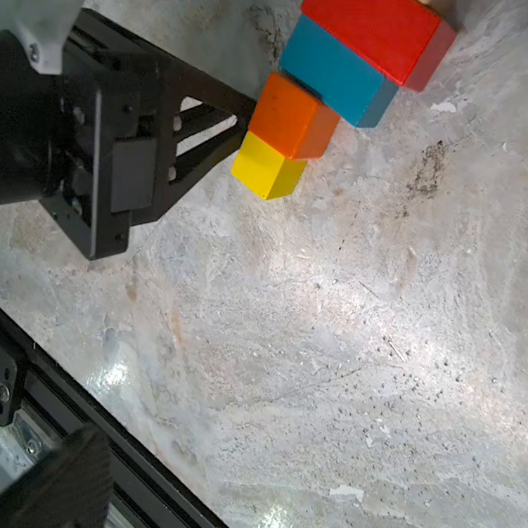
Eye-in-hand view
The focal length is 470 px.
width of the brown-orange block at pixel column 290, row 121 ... 4 centimeters
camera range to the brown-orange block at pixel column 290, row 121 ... 22 centimeters
